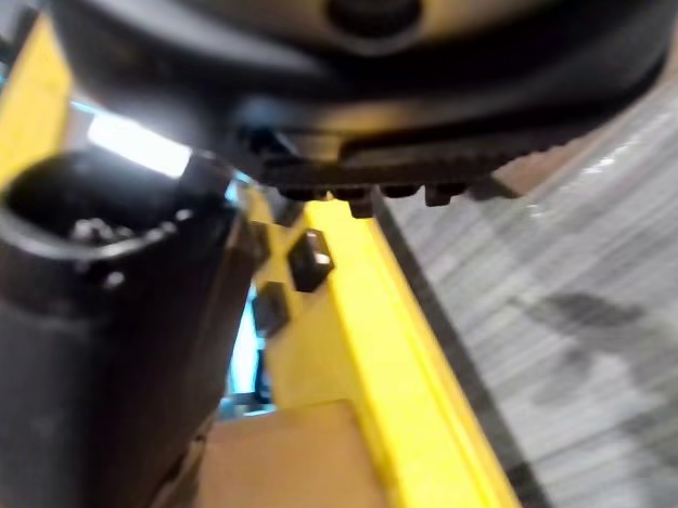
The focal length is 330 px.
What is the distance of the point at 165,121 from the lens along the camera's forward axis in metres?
0.045

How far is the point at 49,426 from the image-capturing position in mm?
44

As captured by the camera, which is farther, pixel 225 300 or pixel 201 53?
pixel 225 300

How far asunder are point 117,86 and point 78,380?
0.039 metres

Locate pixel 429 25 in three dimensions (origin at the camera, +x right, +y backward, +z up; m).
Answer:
(0.010, -0.038, 0.026)

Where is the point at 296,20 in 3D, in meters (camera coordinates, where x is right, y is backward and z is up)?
(-0.005, -0.037, 0.026)

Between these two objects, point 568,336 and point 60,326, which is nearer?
point 60,326

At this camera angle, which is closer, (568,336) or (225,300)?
(225,300)

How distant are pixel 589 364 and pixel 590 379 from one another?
0.028 metres

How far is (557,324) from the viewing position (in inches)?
25.37

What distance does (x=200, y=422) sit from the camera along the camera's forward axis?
2.65 inches

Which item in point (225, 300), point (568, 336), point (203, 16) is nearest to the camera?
point (203, 16)

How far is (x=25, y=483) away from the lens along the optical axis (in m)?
0.044

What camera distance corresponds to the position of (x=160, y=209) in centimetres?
5.1

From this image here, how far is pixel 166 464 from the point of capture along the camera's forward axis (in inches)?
2.39

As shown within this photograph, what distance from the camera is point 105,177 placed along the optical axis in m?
0.051

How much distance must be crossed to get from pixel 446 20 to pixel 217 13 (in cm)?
2.6

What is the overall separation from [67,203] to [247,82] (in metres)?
0.033

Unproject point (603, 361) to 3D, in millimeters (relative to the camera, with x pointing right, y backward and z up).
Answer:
(493, -586, -200)

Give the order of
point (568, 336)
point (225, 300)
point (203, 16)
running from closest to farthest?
point (203, 16)
point (225, 300)
point (568, 336)

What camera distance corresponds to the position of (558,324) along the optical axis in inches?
25.31

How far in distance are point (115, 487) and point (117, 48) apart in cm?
6.4
